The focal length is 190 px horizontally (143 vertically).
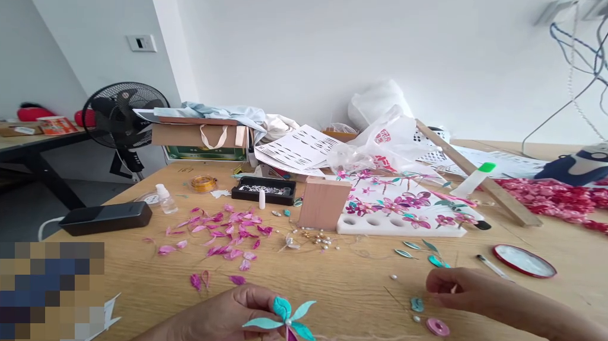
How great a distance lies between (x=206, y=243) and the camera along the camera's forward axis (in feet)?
1.040

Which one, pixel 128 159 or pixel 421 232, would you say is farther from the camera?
pixel 128 159

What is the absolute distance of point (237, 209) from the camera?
0.415 m

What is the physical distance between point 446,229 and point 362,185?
0.207 meters

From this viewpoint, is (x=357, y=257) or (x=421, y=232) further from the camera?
(x=421, y=232)

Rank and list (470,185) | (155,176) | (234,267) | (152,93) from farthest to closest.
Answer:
(152,93) > (470,185) > (155,176) > (234,267)

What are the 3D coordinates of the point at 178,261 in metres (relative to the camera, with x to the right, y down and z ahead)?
(-0.212, 0.207, 0.278)

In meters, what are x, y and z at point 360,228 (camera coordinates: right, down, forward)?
(0.112, 0.159, 0.405)

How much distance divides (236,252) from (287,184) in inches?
11.25

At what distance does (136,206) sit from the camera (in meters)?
0.329

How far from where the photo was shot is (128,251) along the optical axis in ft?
0.918

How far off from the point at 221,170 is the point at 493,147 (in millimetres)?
1413

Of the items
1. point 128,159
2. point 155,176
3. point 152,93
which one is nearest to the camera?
point 155,176

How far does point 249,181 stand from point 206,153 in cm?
26.7

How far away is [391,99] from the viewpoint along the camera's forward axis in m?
0.944

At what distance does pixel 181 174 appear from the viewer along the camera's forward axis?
0.550 m

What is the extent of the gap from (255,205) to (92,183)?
228.0 cm

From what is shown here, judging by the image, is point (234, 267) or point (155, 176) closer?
point (234, 267)

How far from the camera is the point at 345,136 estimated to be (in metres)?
0.813

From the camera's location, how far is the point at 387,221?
429 mm

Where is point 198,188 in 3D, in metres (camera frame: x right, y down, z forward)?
(-0.292, 0.067, 0.469)

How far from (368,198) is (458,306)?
290 mm

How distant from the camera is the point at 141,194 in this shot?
16.79 inches
